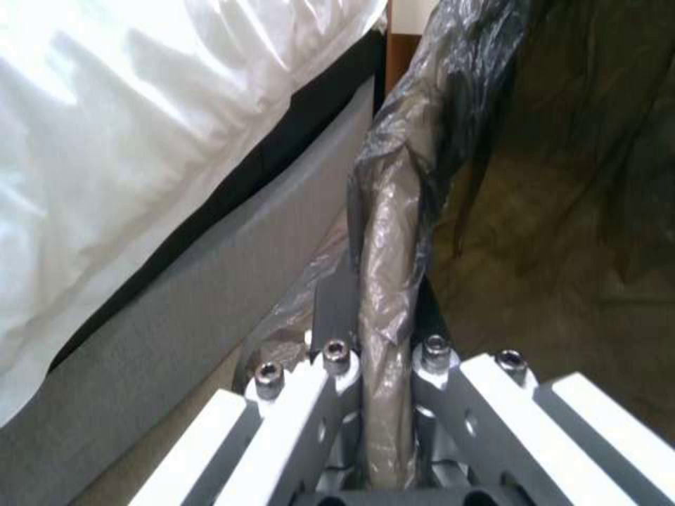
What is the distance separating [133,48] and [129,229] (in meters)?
0.150

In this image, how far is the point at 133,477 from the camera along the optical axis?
1.679 feet

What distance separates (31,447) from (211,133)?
374 millimetres

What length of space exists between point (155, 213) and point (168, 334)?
0.180 metres

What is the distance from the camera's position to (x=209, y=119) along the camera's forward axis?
0.470m

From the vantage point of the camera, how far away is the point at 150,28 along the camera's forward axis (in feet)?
1.223

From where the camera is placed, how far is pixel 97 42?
32.6 cm

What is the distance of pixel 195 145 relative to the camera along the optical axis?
0.457 m

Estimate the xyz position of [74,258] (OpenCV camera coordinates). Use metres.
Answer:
(-0.268, 0.002, 0.347)

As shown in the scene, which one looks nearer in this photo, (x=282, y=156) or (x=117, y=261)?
(x=117, y=261)

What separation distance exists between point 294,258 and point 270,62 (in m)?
0.344

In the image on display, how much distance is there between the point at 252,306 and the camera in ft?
2.316

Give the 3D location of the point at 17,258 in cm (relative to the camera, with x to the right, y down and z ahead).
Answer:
(-27.6, 0.1, 29.3)

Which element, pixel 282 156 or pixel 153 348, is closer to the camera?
pixel 153 348

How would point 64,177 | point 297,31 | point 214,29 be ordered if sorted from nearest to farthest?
point 64,177 < point 214,29 < point 297,31

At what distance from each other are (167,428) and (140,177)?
33.7 centimetres

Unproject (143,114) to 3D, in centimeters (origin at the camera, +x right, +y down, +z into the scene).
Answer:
(-21.4, -11.7, 37.7)

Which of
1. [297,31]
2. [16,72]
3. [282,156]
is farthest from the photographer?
[282,156]

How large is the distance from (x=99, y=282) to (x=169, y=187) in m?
0.117

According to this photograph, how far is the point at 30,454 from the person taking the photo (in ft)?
1.392

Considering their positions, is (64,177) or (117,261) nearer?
(64,177)

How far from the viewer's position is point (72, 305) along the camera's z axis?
35.9 cm

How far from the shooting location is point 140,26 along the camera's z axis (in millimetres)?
363
